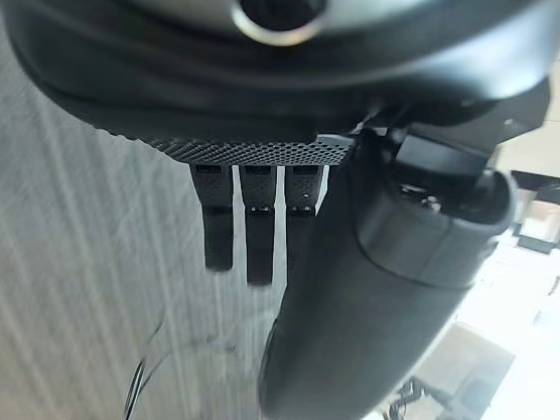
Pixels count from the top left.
distance from the surface at (x=212, y=193) to the surface at (x=144, y=345)? Report lengths in centimeters. 80
Report the depth value at the surface at (x=305, y=124). Report lengths in centimeters. 6
At what distance from the camera does the surface at (x=100, y=273) appear? Report lengths in centimeters. 65
